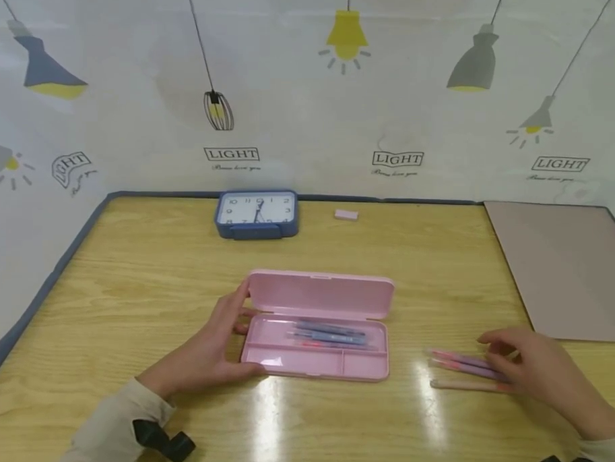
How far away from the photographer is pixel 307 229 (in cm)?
63.4

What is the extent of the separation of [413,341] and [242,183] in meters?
0.43

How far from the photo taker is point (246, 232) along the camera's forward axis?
60.7cm

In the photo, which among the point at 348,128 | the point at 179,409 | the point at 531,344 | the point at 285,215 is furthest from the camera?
the point at 285,215

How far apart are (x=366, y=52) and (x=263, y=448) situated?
57.8 centimetres

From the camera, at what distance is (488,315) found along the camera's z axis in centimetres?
50.1

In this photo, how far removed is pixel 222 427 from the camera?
1.400 feet

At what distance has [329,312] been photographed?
492 millimetres

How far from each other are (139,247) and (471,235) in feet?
1.97

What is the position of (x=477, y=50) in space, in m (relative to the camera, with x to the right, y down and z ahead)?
(0.230, -0.271, 0.445)

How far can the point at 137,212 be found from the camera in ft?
2.23

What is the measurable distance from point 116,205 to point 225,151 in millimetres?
264

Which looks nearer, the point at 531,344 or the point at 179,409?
the point at 531,344

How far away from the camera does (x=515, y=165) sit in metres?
0.58

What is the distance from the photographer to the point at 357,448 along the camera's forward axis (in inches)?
16.00

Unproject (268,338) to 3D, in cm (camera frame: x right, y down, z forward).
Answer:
(-5.6, 17.1, 48.7)

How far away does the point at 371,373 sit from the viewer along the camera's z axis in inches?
17.75

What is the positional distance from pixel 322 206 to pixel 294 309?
0.26 m

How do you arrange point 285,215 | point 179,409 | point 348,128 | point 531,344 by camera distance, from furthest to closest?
point 285,215 → point 348,128 → point 179,409 → point 531,344

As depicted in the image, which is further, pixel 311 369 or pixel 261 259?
pixel 261 259

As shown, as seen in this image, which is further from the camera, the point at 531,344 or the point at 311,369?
the point at 311,369

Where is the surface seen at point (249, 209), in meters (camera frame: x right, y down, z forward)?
(-0.106, -0.043, 0.637)

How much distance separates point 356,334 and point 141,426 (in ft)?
0.92
